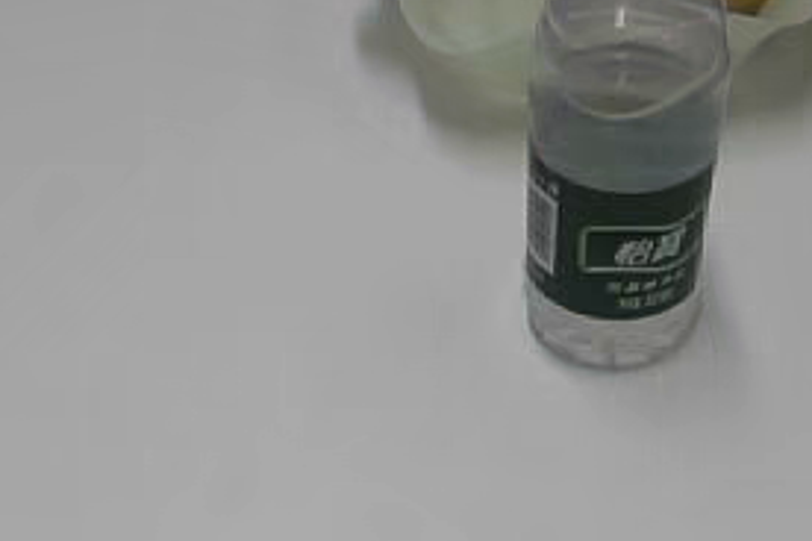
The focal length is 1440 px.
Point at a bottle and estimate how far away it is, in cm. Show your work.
Pixel: (628, 80)
Opposite edges: (534, 73), (721, 96)
Apparent size = √((721 − 534)² + (96 − 73)²) = 188 px
Actual size ≈ 5.4 cm
Distance from the camera = focal length × actual size ÷ apparent size = 1440 × 5.4 ÷ 188 = 41.4 cm
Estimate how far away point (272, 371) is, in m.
0.478
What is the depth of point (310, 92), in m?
0.578
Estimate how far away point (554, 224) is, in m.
0.443
